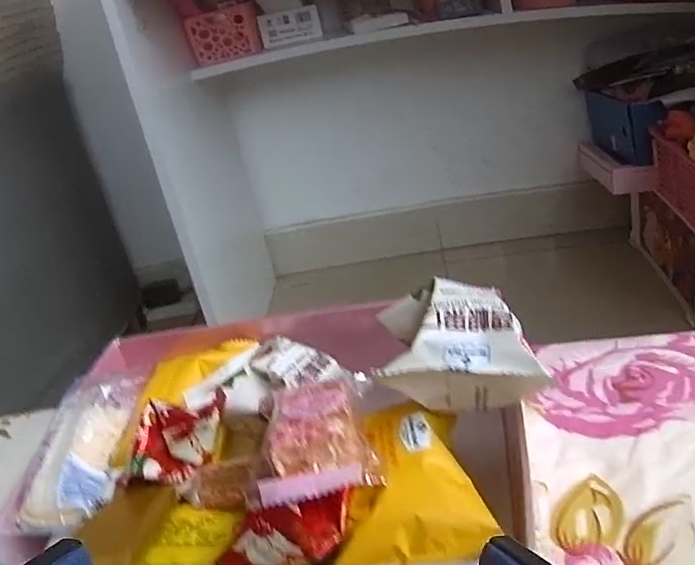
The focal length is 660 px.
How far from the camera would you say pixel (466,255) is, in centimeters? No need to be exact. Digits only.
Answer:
124
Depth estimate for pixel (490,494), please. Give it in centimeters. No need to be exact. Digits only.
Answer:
29
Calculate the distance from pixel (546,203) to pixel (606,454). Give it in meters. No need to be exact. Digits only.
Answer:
0.98
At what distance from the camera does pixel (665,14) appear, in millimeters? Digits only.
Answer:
976
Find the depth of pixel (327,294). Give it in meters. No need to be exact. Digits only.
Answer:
1.21
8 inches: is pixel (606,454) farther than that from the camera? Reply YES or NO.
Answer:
YES
